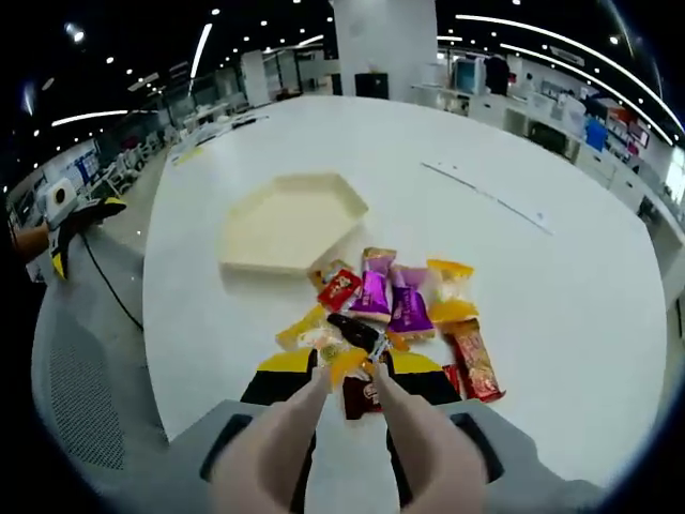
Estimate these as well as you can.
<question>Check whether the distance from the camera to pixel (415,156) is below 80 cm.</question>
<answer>Yes</answer>
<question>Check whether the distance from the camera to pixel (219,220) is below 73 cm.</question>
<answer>Yes</answer>
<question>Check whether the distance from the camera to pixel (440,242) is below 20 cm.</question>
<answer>No</answer>
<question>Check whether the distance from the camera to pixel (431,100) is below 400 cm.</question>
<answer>Yes</answer>
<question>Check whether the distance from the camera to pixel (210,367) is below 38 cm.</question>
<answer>Yes</answer>
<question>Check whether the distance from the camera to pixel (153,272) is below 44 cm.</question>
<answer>Yes</answer>
